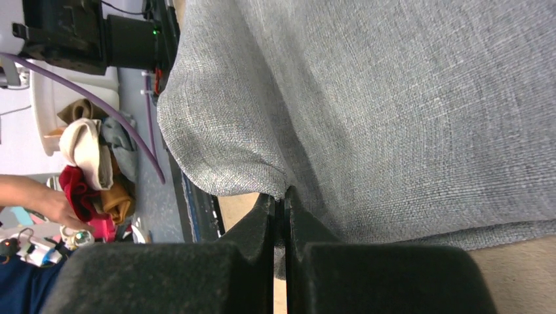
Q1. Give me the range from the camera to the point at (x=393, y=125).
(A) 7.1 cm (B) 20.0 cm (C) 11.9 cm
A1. C

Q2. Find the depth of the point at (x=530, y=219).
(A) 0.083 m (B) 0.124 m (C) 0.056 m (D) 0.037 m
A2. A

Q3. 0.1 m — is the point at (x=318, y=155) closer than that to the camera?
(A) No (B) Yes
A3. A

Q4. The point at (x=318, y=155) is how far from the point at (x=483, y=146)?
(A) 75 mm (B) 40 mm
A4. A

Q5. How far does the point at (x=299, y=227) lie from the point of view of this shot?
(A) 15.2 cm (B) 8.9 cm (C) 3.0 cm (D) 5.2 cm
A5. B

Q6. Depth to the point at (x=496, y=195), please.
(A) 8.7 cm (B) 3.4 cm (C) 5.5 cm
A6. A

